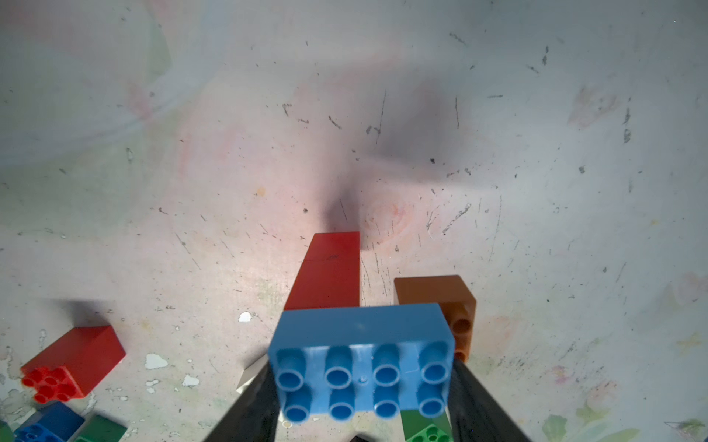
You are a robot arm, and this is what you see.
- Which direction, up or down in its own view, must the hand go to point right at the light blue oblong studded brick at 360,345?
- Up.
